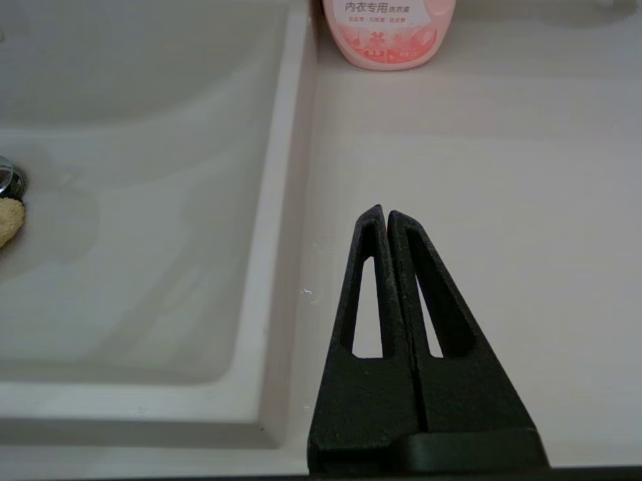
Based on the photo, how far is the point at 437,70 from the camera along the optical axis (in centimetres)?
37.9

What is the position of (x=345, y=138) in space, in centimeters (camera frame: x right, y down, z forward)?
(2.0, -8.2, 34.6)

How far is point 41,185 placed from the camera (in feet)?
1.386

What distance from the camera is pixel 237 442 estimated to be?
0.227 metres

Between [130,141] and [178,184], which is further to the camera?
[130,141]

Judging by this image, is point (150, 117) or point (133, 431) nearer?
point (133, 431)

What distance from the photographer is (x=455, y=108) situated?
355mm

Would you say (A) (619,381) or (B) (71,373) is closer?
(A) (619,381)

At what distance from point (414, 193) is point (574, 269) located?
0.121m

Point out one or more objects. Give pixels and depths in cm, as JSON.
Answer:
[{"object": "counter", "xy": [563, 233], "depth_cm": 28.9}]

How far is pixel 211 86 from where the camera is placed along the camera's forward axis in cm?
40.9

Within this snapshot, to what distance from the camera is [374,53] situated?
36.7cm

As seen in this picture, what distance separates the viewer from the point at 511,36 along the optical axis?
39.8cm

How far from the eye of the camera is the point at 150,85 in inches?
16.40

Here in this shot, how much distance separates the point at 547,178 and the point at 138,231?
332mm

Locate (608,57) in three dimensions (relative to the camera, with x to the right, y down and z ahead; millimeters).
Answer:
(268, -172, 376)

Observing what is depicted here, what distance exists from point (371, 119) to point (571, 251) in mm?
185

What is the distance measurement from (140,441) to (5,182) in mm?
306
